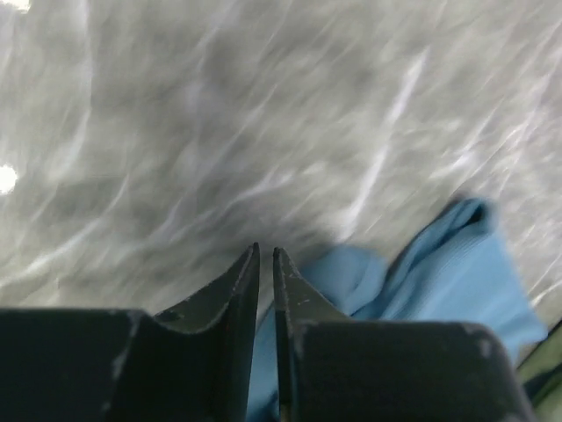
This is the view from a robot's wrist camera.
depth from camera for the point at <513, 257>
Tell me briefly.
Roughly 26.3 centimeters from the viewpoint.
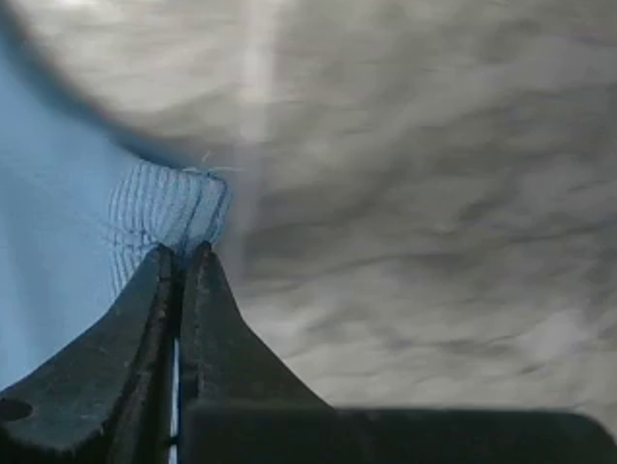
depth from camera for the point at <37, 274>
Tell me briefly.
Roughly 16.8 centimeters from the viewpoint.
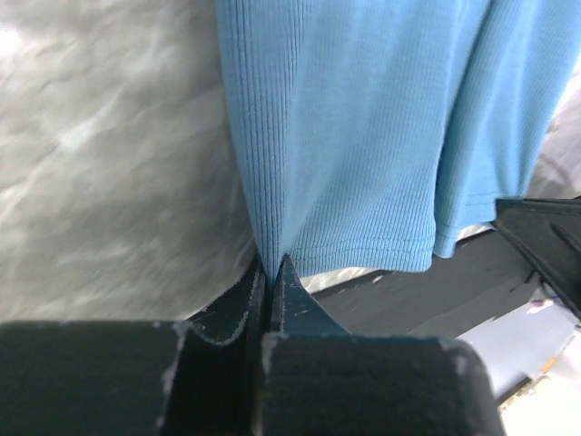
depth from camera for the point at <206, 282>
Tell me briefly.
Roughly 14.4 centimeters from the viewpoint.
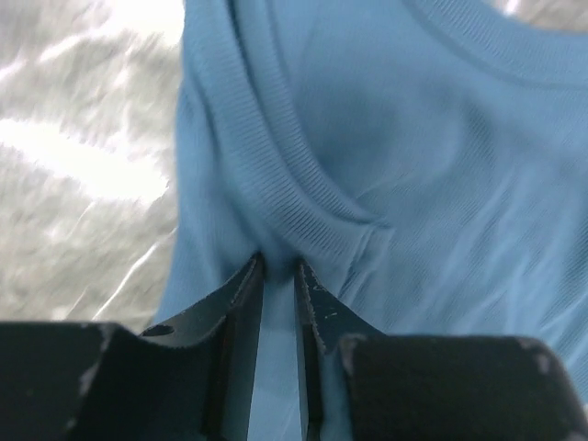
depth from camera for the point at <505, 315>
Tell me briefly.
Roughly 18.4 centimeters from the viewpoint.
